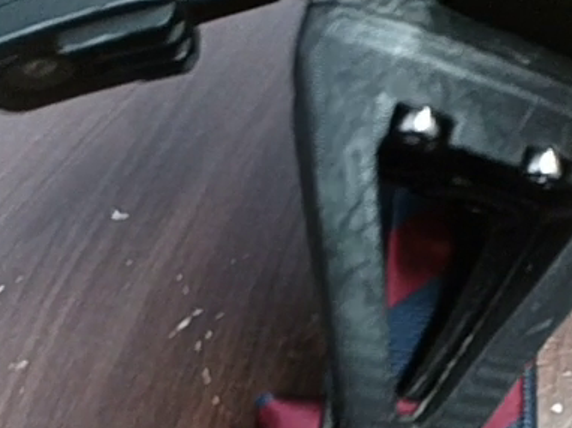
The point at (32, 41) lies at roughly 7.7 centimetres from the camera.
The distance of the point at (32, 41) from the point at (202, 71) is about 16.8 centimetres.
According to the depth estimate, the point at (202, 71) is 24.1 centimetres from the camera.
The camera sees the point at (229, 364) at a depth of 12.4 centimetres.
